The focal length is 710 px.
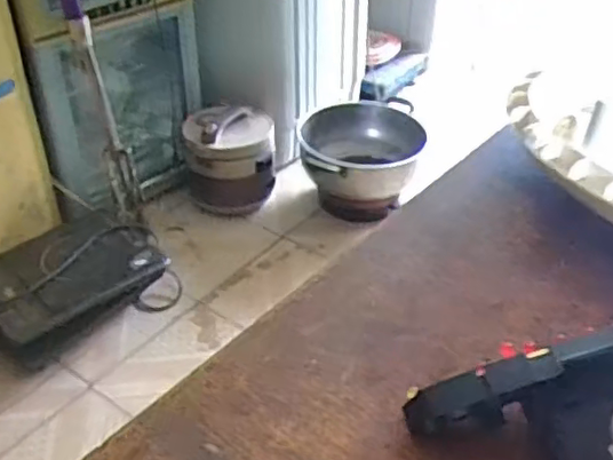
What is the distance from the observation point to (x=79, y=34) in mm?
1374

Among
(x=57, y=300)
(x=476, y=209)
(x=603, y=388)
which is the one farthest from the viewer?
(x=57, y=300)

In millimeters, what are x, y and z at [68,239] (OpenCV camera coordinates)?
(-481, 20, 1422)

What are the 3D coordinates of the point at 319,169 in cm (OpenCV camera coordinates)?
(3.1, -14.0, 165.2)

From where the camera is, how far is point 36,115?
1.36 m

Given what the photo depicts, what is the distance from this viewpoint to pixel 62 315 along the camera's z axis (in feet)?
4.25

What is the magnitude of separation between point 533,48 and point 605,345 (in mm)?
2414

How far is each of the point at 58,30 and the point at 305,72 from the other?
2.173 ft

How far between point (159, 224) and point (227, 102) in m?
0.34

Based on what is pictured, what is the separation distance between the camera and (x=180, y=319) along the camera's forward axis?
1.43 m

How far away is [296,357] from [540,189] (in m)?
0.22

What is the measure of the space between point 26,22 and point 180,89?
448mm

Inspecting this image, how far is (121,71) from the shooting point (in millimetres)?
1592

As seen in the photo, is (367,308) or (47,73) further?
(47,73)

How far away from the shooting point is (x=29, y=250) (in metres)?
1.32

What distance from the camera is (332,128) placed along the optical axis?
5.586ft

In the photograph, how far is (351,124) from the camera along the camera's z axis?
173.2 centimetres

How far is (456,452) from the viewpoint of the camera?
32.7cm

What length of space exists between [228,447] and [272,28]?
4.701ft

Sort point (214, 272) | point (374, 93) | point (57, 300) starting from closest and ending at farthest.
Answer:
point (57, 300)
point (214, 272)
point (374, 93)

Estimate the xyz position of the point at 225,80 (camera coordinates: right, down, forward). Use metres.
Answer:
(-0.194, -0.358, 1.696)

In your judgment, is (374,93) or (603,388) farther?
(374,93)

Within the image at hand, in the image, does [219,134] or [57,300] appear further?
[219,134]
